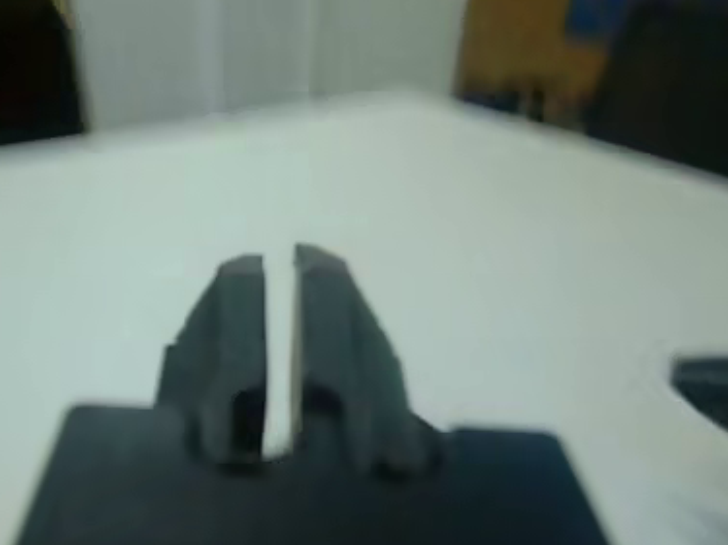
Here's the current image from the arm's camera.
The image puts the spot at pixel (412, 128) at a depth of eighty-one centimetres.
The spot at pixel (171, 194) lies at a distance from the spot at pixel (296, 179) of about thirteen centimetres.
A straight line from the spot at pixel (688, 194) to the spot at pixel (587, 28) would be one hundred twenty-eight centimetres long.
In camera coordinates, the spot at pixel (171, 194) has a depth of fifty-three centimetres.
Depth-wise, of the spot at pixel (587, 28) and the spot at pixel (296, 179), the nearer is the spot at pixel (296, 179).
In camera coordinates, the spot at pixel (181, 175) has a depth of fifty-eight centimetres.
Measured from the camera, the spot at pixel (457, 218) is fifty-six centimetres away.
